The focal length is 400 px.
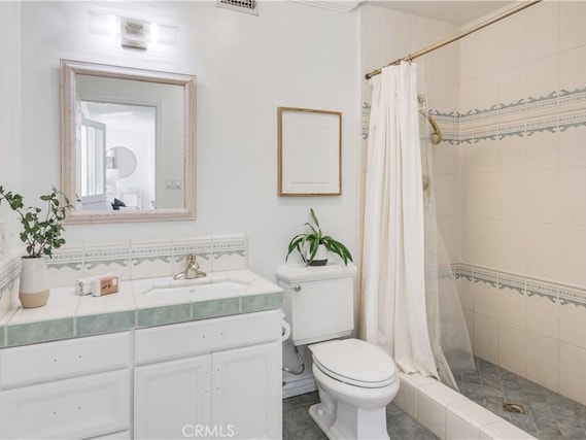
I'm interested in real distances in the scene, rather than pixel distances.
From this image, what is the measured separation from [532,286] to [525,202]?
532 millimetres

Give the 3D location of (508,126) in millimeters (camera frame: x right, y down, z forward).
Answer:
(1420, -618, 2603)

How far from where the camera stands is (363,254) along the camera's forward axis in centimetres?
255

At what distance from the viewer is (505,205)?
264 centimetres

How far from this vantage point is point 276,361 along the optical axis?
1.84 metres

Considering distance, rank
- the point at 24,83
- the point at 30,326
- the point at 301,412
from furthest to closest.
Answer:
the point at 301,412 > the point at 24,83 > the point at 30,326

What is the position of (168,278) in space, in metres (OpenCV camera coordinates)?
(-0.65, 0.31, 2.10)

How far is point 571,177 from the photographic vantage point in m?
2.25

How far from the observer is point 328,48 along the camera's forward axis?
248 cm

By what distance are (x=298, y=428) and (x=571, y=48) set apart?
261cm

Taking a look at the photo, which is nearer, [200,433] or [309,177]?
[200,433]

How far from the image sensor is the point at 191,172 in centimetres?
214

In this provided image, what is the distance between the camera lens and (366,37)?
2.57 m

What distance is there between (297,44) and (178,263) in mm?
1449

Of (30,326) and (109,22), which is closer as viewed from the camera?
(30,326)

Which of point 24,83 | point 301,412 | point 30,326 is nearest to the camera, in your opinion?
point 30,326

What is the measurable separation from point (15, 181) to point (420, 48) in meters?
2.55

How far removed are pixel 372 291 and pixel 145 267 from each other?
1.27 metres

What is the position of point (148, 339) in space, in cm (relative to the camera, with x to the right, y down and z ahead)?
(-58, 48, 162)

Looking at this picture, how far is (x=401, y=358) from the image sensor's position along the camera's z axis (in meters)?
2.31

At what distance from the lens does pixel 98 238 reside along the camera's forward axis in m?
2.02

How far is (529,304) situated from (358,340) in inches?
46.1

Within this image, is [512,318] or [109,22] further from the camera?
[512,318]
